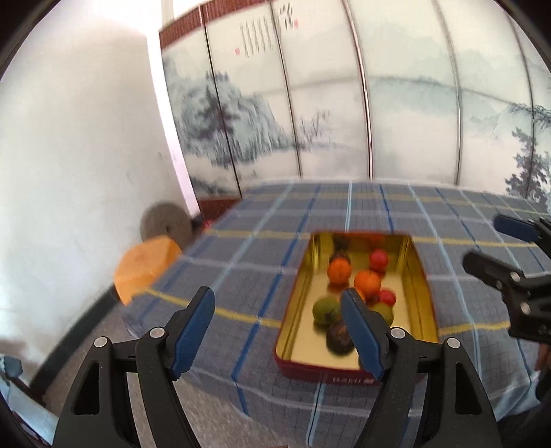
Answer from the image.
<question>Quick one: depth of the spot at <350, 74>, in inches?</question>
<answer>29.9 inches</answer>
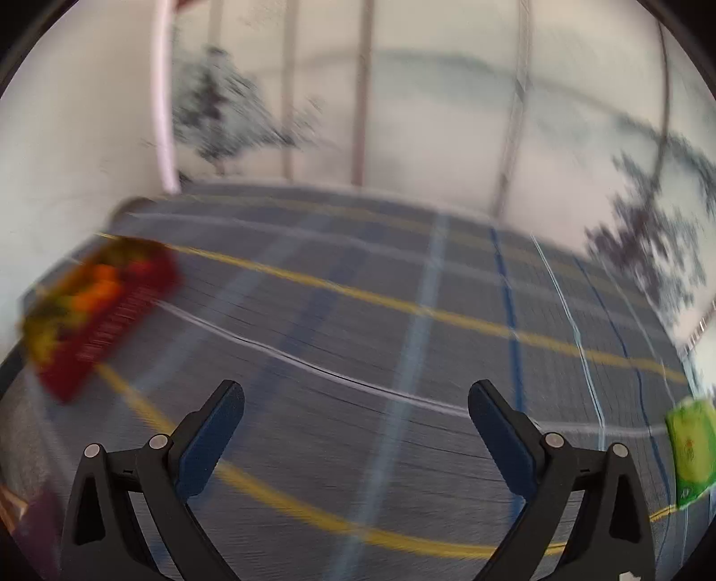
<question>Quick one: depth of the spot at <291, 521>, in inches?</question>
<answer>5.1 inches</answer>
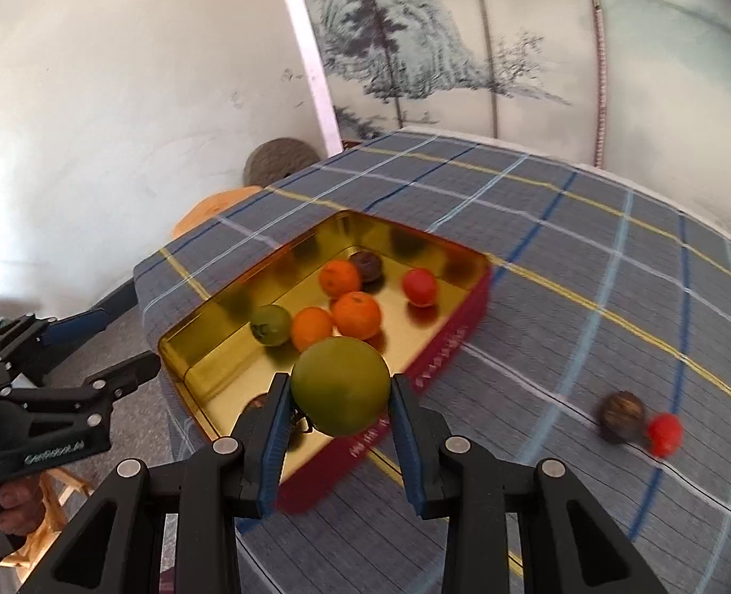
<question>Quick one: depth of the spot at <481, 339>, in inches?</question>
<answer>9.9 inches</answer>
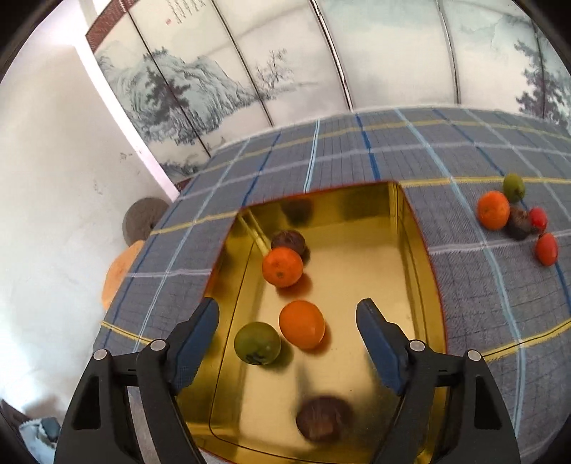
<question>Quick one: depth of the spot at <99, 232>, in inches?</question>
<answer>42.4 inches</answer>
